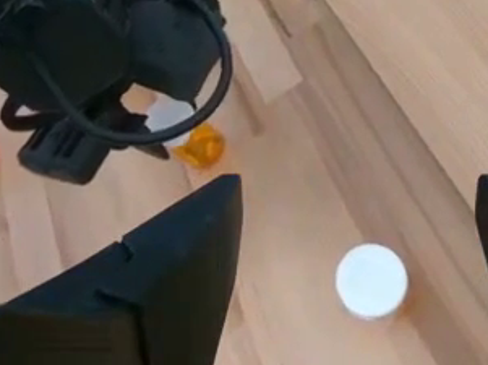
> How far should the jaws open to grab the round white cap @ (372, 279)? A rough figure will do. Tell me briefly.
About 4 centimeters across.
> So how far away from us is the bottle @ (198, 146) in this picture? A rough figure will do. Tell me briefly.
Close to 45 centimeters.
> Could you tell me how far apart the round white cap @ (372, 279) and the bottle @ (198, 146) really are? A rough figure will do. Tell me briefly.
Just about 20 centimeters.
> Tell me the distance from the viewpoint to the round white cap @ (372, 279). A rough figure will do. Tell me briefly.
About 33 centimeters.
